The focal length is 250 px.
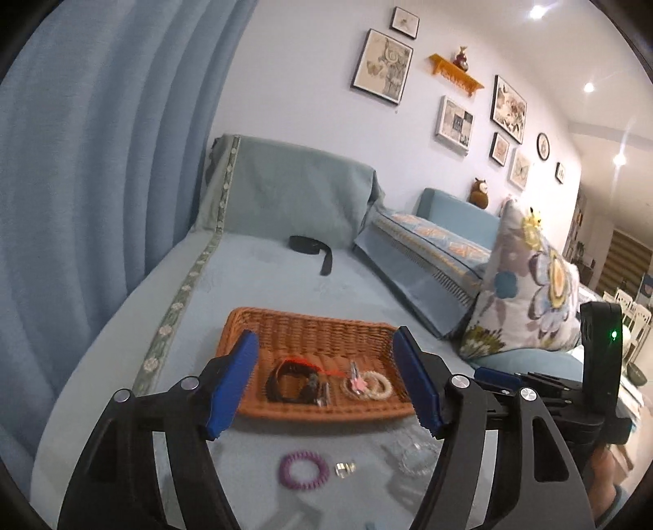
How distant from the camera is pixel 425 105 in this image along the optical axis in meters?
1.220

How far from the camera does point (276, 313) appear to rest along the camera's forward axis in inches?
15.11

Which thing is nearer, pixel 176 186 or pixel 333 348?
pixel 333 348

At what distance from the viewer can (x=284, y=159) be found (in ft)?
3.455

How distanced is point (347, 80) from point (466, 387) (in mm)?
1472

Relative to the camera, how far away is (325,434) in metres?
0.263

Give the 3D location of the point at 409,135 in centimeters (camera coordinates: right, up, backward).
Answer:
(49.4, 79.7, -128.0)

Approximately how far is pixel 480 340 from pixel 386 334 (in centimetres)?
25.3

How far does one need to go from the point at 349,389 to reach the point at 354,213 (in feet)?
3.201

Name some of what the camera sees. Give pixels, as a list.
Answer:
- purple spiral hair tie [303,468]

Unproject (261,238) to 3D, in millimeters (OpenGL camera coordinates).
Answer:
(-284, 138, -1071)

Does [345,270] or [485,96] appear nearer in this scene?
[345,270]

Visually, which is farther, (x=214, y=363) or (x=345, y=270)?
(x=345, y=270)

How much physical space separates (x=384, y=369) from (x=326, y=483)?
0.756 ft

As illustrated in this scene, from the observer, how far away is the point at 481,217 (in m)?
1.460

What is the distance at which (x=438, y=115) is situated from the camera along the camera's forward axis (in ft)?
4.122

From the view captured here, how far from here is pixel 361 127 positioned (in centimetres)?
120.6

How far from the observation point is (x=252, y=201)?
1.043 m
